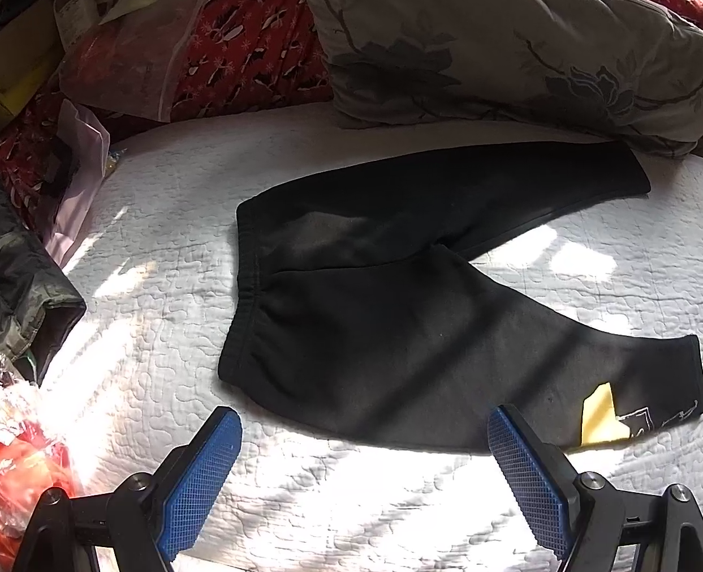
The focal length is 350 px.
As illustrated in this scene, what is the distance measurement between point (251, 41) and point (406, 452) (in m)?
0.659

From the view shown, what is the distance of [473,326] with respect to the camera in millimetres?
358

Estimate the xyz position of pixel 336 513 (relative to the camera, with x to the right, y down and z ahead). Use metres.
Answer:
(-0.018, 0.241, 0.316)

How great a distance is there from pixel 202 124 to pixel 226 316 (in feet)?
1.433

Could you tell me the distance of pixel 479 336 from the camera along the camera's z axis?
35.4 centimetres

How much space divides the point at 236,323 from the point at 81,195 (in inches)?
18.19

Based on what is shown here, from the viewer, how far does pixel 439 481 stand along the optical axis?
32.0 centimetres

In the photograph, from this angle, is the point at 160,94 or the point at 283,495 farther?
the point at 160,94

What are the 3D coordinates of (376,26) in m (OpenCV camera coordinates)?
(0.030, -0.344, 0.369)

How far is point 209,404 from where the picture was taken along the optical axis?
375mm

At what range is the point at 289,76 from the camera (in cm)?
54.5

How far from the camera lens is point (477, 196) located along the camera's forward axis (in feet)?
1.369

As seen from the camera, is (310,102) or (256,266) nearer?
(256,266)

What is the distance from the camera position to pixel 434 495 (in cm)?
31.4

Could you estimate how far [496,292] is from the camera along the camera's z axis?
1.206ft

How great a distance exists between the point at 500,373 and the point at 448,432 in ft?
0.274

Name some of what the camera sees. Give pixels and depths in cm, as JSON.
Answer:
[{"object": "white quilted bed", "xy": [303, 482], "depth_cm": 33.2}, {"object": "grey flowered pillow", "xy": [518, 34], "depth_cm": 34.8}]
